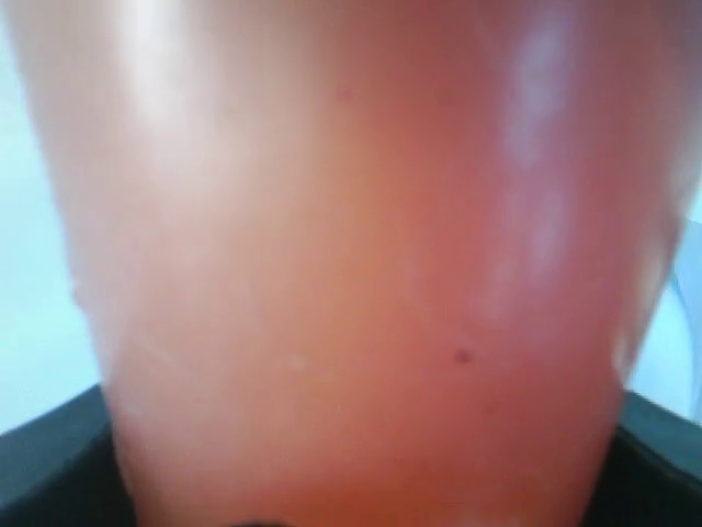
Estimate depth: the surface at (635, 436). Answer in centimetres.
~7.5 cm

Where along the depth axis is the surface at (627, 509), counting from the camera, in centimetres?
~7.6 cm

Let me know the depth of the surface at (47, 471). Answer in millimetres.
~65 mm

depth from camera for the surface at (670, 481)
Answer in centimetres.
~6.8 cm

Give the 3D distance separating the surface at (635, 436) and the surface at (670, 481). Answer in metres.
~0.008 m

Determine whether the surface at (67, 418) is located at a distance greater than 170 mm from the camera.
No

